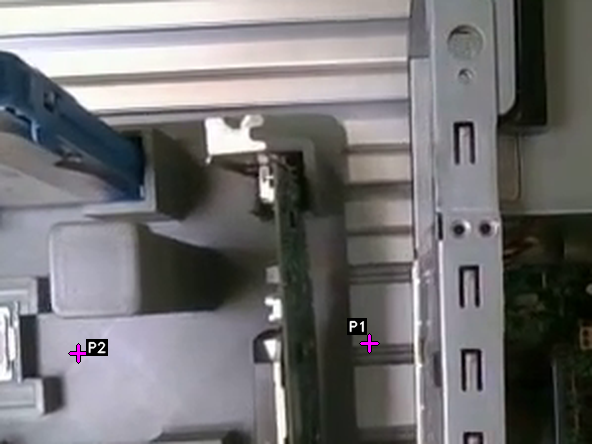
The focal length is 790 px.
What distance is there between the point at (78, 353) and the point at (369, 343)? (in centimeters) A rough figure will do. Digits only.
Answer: 14
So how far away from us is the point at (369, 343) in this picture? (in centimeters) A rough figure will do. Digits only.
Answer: 37
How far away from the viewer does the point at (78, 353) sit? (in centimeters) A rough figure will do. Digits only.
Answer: 38
